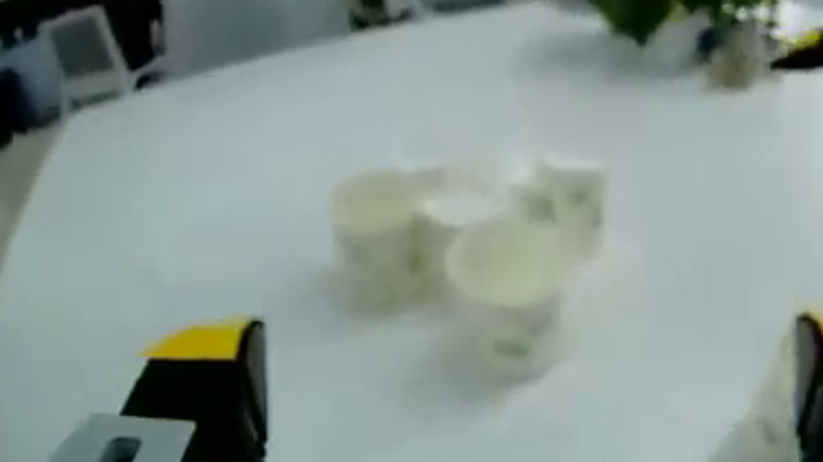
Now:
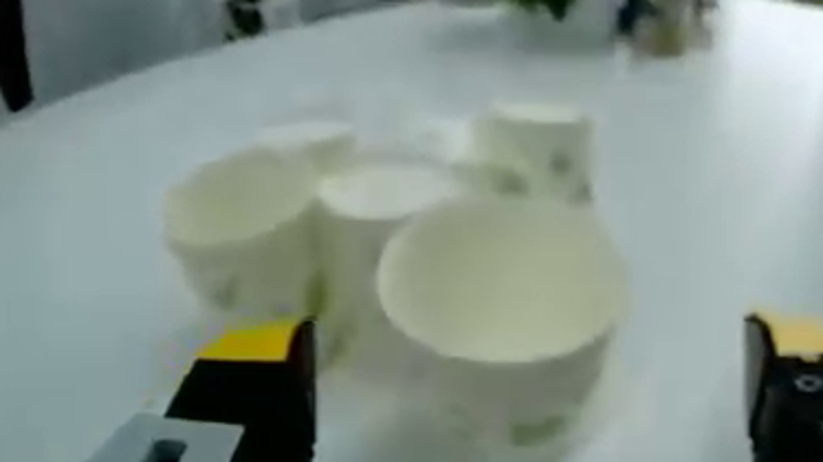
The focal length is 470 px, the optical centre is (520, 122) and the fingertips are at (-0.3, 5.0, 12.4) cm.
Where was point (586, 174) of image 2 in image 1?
[604, 204]
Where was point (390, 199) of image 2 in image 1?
[455, 211]
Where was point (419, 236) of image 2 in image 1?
[470, 242]
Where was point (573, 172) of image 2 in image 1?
[593, 202]
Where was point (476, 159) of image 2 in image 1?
[528, 183]
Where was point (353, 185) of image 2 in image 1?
[429, 200]
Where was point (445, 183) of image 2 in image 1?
[495, 206]
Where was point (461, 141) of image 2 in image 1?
[521, 167]
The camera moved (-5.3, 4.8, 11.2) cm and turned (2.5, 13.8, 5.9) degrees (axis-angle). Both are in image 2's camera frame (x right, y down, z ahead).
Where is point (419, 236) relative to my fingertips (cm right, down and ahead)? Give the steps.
Same point in image 1: (470, 242)
Lens distortion: small
Corrected for the turn = (470, 242) rotated by (-2.5, -13.8, -5.9) degrees = (364, 282)
Parallax in x = 364 - 419 = -55 px
Pixels from centre = 364 - 520 = -156 px
Depth = (focal length * move right - pixels from centre * move ahead) / parallax = (470 * (-5.3) - (-156) * 11.2) / (-55) = (-2491 - (-1747.2)) / (-55) = -743.8 / (-55) = 13.5 cm
Right of the camera ~ -3.0 cm
Down from the camera ~ 3.4 cm
From the fingertips = (right, down, depth) - fingertips = (-3.0, 3.4, 13.5) - (-0.3, 5.0, 12.4) = (-2.7, -1.6, 1.1) cm
Between the fingers? maybe
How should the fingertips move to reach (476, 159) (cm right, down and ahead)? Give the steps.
Same point in image 1: (528, 183)
Lens distortion: small
Corrected for the turn = (528, 183) rotated by (-2.5, -13.8, -5.9) degrees = (420, 211)
Parallax in x = 420 - 476 = -56 px
Pixels from centre = 420 - 520 = -100 px
Depth = (focal length * move right - pixels from centre * move ahead) / parallax = (470 * (-5.3) - (-100) * 11.2) / (-56) = (-2491 - (-1120)) / (-56) = -1371 / (-56) = 24.5 cm
Right of the camera = (x - centre x) * depth / focal length = (476 - 520) * 24.5 / 470 = -2.3 cm
Down from the camera = (y - centre y) * depth / focal length = (159 - 122) * 24.5 / 470 = 1.9 cm
From the fingertips = (right, down, depth) - fingertips = (-2.3, 1.9, 24.5) - (-0.3, 5.0, 12.4) = (-2.0, -3.1, 12.1) cm
Between the fingers? no
